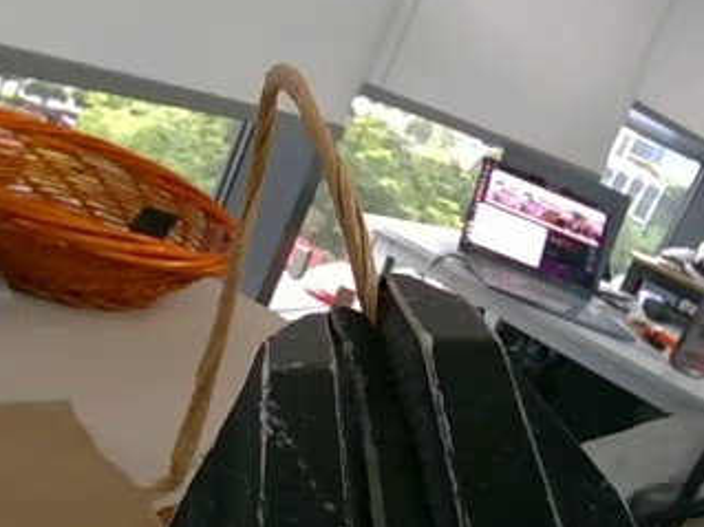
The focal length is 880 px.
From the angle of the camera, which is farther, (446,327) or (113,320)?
(113,320)

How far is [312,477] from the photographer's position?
0.063m

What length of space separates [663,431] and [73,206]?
0.499 meters

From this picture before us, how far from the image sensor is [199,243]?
2.232 feet

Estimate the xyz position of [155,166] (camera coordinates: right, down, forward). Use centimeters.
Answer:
(-16.9, -8.4, 74.3)

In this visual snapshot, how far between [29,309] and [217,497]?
530mm

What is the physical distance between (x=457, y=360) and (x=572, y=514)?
0.62 inches

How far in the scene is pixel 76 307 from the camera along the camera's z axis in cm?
58.2

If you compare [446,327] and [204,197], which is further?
[204,197]

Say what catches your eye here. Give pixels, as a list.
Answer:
- cord handle [352, 212]

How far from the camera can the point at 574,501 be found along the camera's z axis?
63 millimetres

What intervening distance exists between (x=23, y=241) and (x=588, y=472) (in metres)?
0.516

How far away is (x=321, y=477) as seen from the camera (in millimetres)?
63

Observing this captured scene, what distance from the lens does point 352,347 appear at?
85mm

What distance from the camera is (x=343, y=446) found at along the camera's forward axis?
66mm

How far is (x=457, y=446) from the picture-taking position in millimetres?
65

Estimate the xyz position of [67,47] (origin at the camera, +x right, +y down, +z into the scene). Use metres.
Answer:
(-0.314, -0.240, 0.944)
